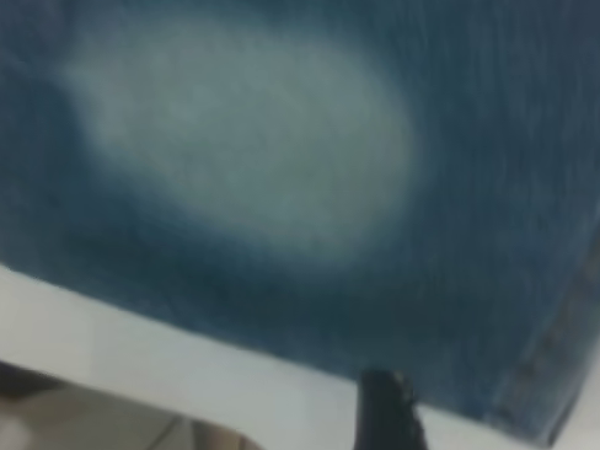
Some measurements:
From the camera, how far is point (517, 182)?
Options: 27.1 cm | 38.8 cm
27.1 cm
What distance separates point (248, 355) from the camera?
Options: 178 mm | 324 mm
324 mm
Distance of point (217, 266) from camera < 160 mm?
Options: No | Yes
No
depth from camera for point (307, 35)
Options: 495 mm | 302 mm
302 mm
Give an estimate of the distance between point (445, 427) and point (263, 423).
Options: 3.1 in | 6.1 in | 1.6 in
3.1 in
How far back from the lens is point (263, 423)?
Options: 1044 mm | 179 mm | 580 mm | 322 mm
322 mm
